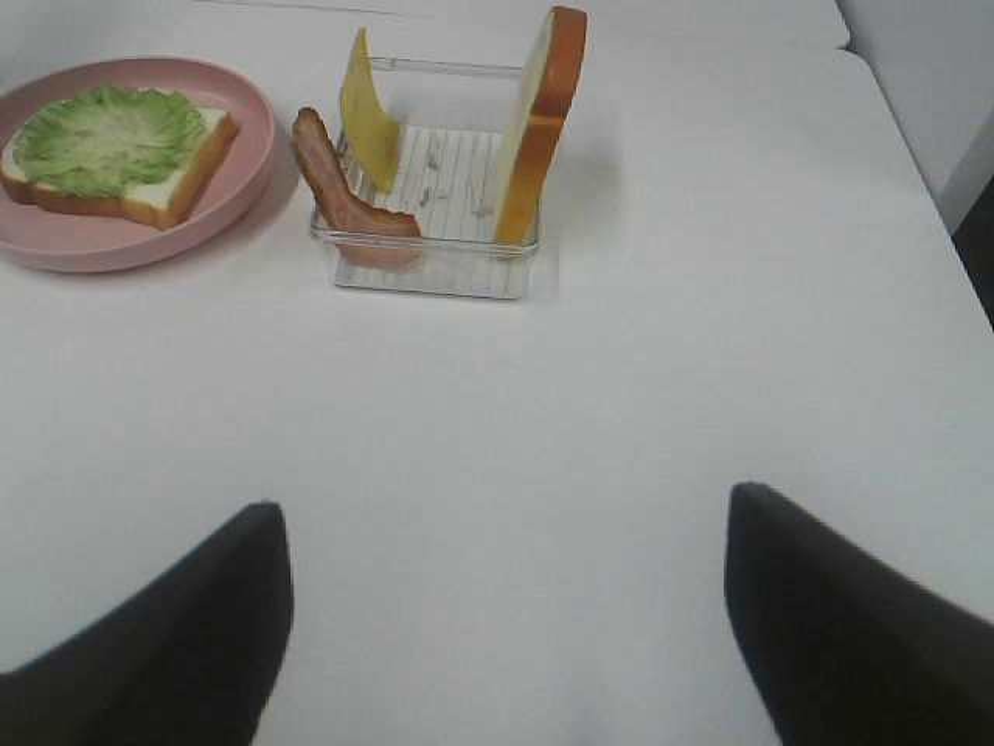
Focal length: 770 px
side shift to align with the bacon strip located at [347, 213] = left 82 millimetres
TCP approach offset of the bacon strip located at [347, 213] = 359 millimetres
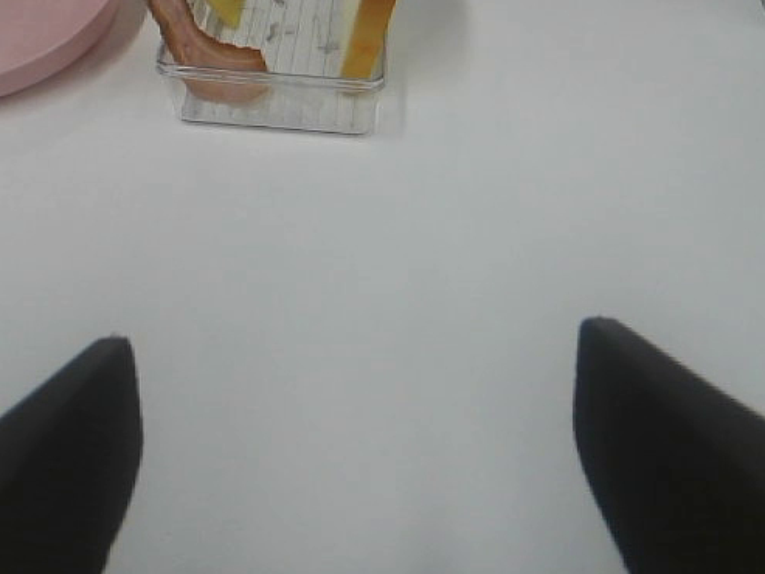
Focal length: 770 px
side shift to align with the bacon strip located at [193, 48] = left 83 millimetres
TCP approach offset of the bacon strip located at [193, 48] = 359 millimetres
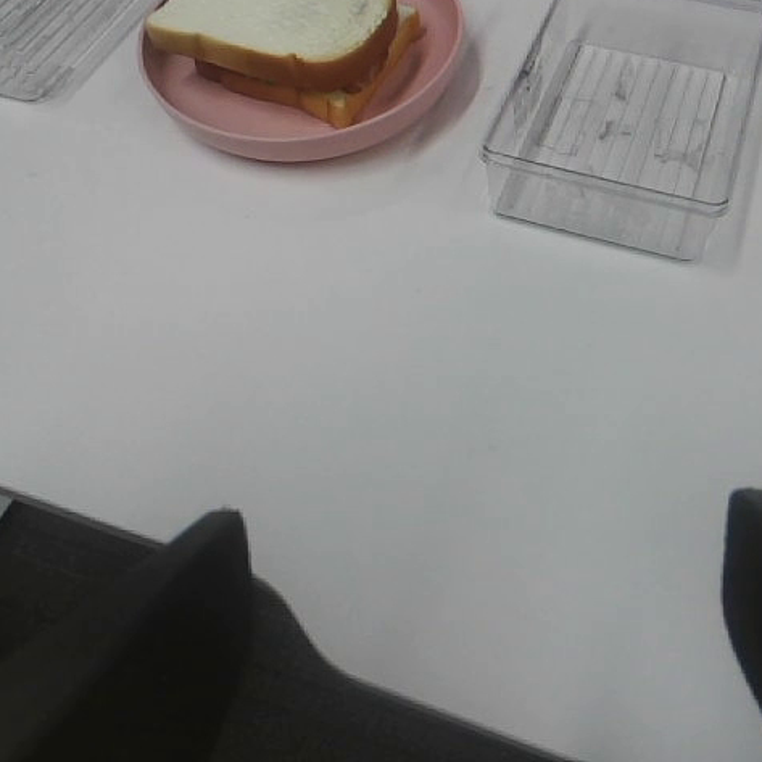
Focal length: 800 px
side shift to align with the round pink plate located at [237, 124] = left 139 millimetres
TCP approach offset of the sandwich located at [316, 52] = 398 millimetres
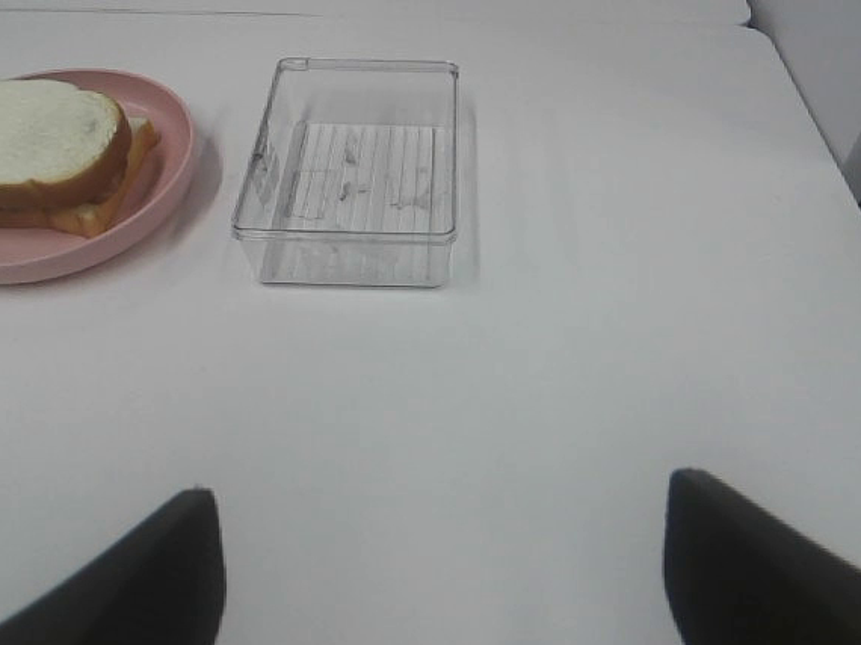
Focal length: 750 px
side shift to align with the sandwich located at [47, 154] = left 230 millimetres
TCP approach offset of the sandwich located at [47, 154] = 385 millimetres
